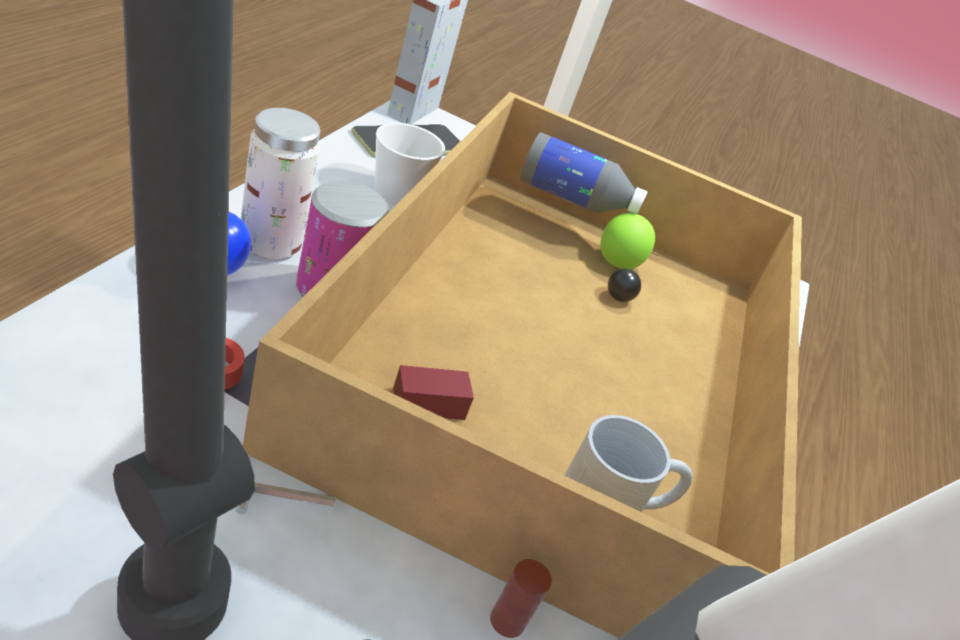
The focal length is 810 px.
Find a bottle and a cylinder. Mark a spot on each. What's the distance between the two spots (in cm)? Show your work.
Bottle: pixel (579, 176), depth ≈ 97.3 cm
Cylinder: pixel (520, 598), depth ≈ 55.7 cm
Gap in the image plane ≈ 37.6 cm
Depth gap = 97.3 − 55.7 = 41.6 cm
Total distance = √(gap in the image plane² + depth gap²) = √(37.6² + 41.6²) = 56.1 cm
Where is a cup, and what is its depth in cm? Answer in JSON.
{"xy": [401, 167], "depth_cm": 94.5}
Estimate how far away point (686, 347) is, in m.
0.93
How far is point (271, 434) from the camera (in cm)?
61.9
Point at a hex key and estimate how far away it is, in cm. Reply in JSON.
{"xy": [288, 495], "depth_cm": 61.9}
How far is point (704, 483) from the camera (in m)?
0.76
